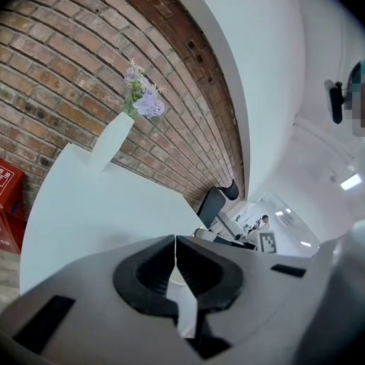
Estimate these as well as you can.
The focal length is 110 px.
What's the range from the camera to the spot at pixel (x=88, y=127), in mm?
roughly 295mm
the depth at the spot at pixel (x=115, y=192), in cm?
roughly 32.6cm
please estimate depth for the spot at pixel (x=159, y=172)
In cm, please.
roughly 64.7cm
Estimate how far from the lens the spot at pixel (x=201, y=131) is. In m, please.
roughly 0.618m
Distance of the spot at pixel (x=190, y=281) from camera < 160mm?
yep
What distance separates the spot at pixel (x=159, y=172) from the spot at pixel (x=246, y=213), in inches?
roughly 203.7in
